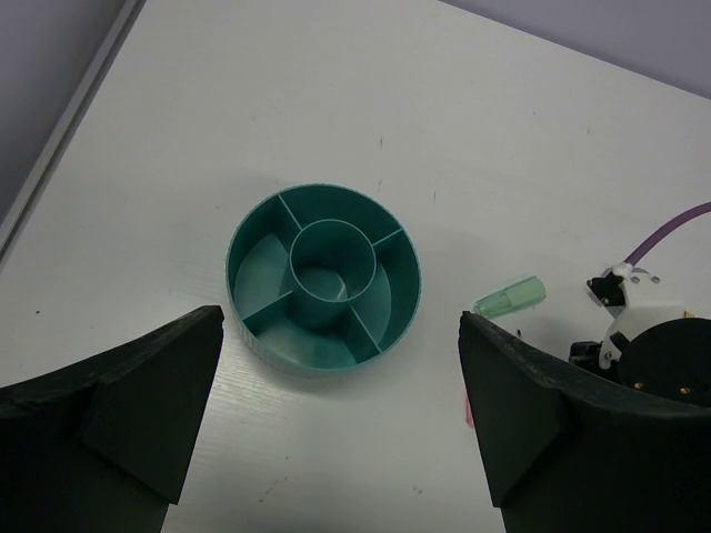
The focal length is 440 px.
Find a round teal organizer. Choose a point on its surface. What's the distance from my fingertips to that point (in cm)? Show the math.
Where the fingertips would meet: at (337, 319), depth ~ 14.9 cm
Round teal organizer: at (324, 267), depth ~ 40.8 cm
Ahead = object depth - fingertip depth = 40.8 - 14.9 = 25.9 cm
Right of the fingertips ~ -2.2 cm
Down from the fingertips ~ -2.0 cm
Straight-line distance = sqrt(ahead**2 + right**2 + down**2) = sqrt(25.9**2 + (-2.2)**2 + (-2.0)**2) = 26.1 cm
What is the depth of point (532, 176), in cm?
52.9
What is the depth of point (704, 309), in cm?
52.0
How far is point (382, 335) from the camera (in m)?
0.390
